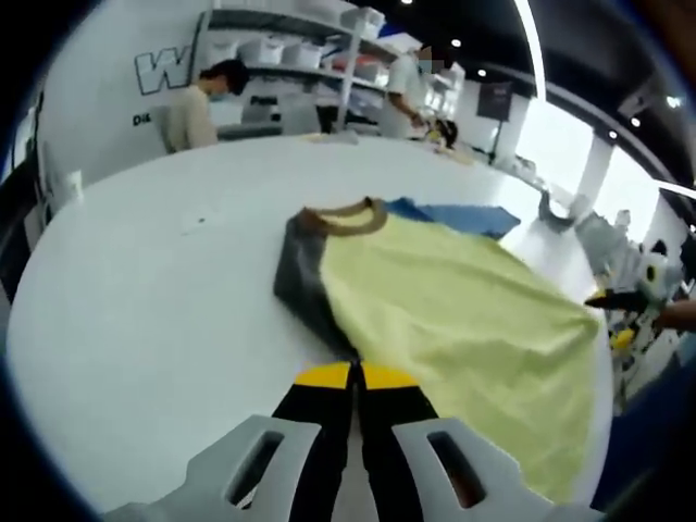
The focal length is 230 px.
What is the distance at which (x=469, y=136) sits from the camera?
13.548ft

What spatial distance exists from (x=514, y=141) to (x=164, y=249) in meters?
5.926

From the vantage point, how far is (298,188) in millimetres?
391

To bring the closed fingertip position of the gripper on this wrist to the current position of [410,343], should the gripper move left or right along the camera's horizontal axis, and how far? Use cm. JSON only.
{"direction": "right", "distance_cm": 4.8}

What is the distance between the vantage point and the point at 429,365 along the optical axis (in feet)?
0.522

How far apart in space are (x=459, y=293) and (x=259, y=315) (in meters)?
0.202

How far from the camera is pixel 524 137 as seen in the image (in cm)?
360.5

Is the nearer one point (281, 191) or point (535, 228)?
point (281, 191)

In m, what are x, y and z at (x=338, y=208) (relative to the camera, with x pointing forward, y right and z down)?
(0.349, -0.022, -0.081)

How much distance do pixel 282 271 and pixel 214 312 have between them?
0.074m

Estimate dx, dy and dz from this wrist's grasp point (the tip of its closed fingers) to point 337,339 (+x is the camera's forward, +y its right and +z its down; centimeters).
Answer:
(4.5, -0.9, 0.9)

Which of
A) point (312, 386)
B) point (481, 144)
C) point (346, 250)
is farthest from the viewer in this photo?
point (481, 144)

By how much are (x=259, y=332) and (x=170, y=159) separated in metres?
0.718

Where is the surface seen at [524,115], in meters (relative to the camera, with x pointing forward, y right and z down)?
(3.386, 3.907, -3.307)

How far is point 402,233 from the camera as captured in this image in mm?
311

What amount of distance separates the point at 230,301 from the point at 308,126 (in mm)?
1704

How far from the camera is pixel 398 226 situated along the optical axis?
32.2cm

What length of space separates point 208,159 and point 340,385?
66.3 centimetres

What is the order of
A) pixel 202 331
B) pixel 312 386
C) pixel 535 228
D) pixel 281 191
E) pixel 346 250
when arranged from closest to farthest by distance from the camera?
pixel 312 386
pixel 202 331
pixel 346 250
pixel 281 191
pixel 535 228

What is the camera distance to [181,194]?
324 mm

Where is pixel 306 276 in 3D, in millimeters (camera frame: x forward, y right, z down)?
(187, -39, 13)

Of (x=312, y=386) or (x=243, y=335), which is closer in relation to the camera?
(x=312, y=386)

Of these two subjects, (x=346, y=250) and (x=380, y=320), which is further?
(x=346, y=250)

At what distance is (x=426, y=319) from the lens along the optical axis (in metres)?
0.198

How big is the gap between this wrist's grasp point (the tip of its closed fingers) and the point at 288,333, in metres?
0.064

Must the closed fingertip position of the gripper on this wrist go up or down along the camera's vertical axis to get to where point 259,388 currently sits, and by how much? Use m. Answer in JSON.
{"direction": "down", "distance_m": 0.034}

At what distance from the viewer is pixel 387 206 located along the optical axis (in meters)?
0.369
